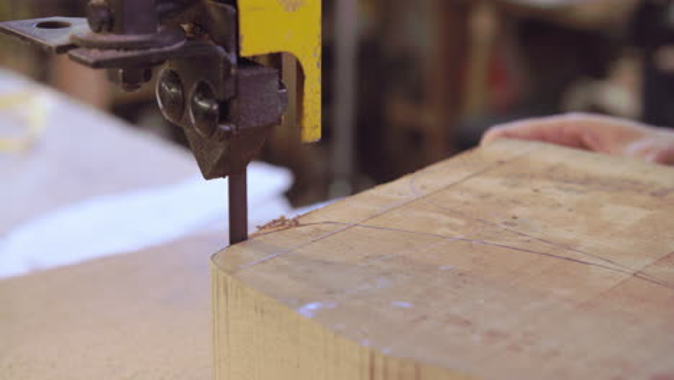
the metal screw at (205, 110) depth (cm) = 32.4
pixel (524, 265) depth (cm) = 33.1
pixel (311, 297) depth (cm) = 31.3
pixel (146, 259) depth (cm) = 44.0
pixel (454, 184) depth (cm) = 38.6
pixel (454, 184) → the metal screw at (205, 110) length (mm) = 94
